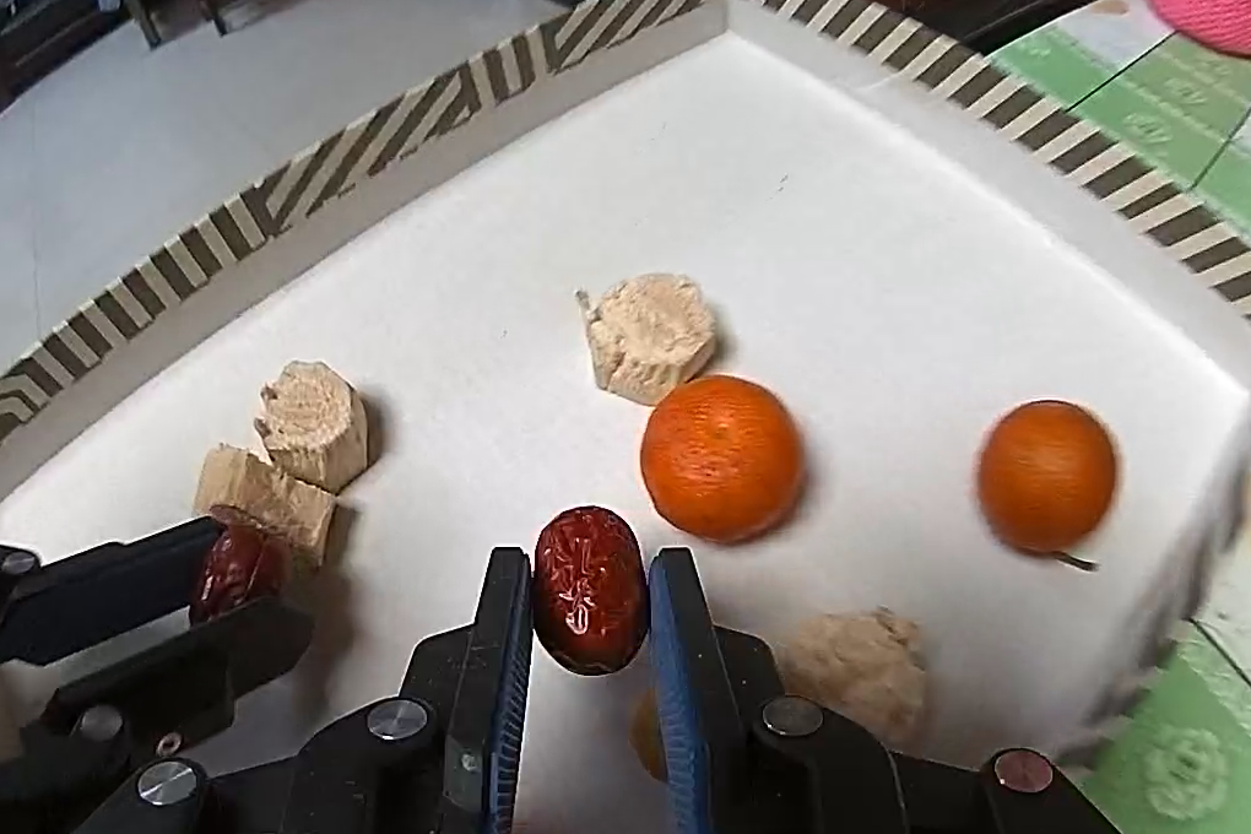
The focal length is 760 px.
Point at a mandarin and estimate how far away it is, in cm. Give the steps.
Pixel: (723, 455)
Edges: (723, 374), (723, 545)
Apparent span = 545 - 374 = 171 px
Actual span ≈ 3.3 cm
Depth = focal length × actual span / apparent span = 760 × 3.3 / 171 = 14.7 cm
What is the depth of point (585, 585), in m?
0.11
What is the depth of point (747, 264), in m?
0.19
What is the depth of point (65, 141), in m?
2.38
